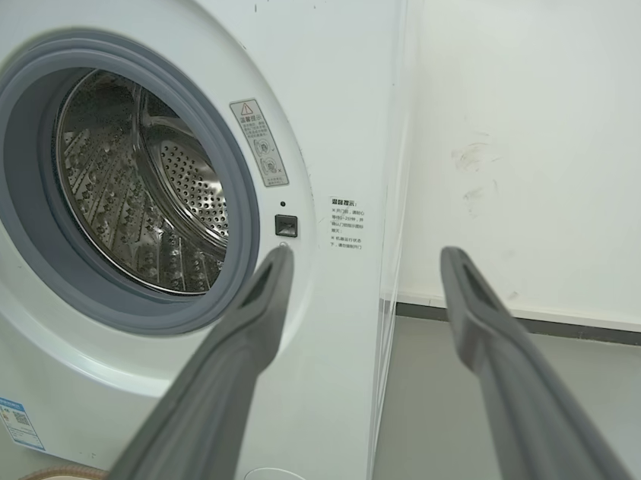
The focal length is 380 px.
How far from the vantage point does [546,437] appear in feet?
0.191

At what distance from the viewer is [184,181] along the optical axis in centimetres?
85.0

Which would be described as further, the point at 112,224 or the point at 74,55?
the point at 112,224

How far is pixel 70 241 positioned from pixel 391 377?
664 millimetres

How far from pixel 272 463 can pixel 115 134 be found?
2.179ft

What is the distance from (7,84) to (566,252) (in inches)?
41.57

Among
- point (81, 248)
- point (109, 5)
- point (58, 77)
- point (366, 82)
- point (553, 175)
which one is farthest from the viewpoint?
point (553, 175)

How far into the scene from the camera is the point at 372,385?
412 mm

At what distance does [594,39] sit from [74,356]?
108.0cm

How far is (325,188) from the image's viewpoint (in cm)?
33.5

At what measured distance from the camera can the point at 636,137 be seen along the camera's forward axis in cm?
74.2

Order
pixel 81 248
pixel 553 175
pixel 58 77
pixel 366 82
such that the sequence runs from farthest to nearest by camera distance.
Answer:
pixel 553 175, pixel 81 248, pixel 58 77, pixel 366 82

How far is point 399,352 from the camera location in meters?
0.926

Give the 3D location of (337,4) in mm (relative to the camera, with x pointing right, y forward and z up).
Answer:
(13, 278, 176)

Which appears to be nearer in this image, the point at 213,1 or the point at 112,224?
the point at 213,1

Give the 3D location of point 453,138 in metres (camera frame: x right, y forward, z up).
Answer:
(0.313, 0.859, 0.240)

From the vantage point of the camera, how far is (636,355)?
0.871 metres

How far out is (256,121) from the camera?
1.146ft

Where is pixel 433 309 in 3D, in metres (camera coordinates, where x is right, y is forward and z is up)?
(0.315, 1.031, -0.195)

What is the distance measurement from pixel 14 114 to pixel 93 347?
0.303 meters

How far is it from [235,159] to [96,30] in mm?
173

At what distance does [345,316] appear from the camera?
0.383m

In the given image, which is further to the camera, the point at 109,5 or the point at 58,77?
the point at 58,77
